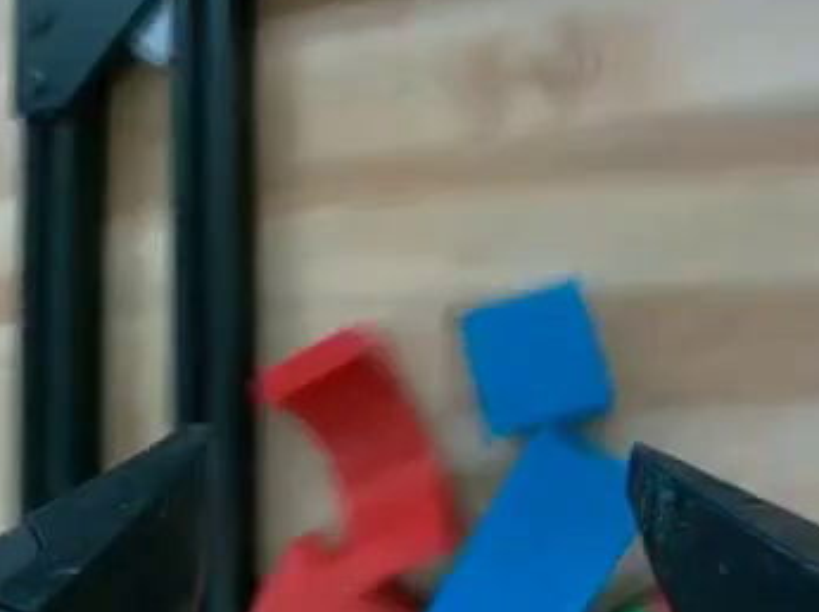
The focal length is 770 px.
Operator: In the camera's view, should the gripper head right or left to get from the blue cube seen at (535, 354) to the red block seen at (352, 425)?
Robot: left
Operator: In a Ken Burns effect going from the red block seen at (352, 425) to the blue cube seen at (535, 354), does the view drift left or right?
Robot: right
